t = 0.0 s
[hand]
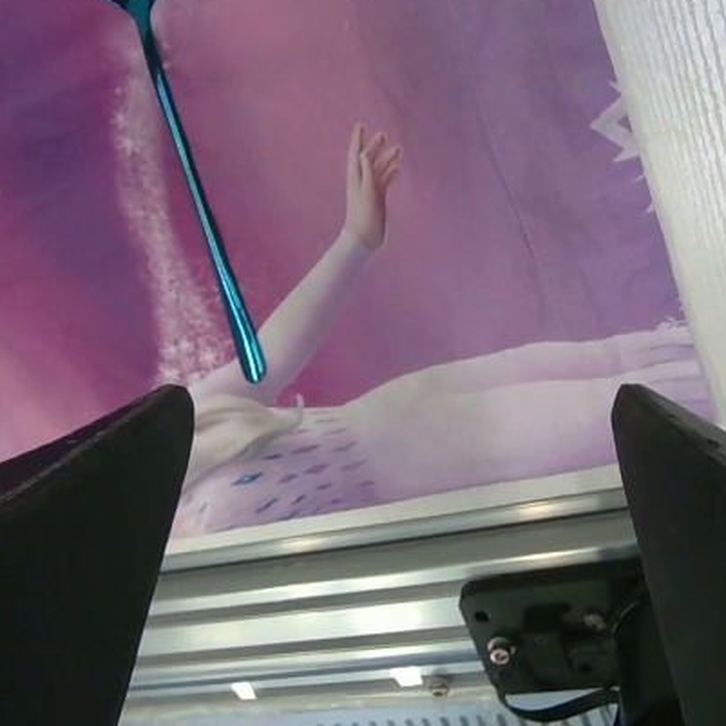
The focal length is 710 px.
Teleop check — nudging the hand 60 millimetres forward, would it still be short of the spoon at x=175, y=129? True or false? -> True.
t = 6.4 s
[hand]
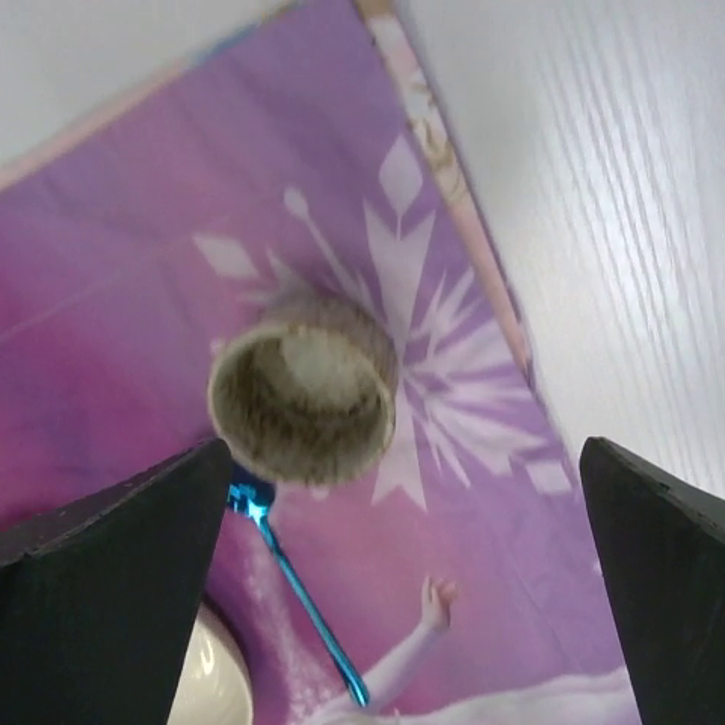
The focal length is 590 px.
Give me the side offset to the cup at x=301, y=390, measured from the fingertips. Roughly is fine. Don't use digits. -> Left: forty-seven millimetres.
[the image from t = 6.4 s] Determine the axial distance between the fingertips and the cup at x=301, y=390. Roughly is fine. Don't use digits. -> Seventy-seven millimetres.
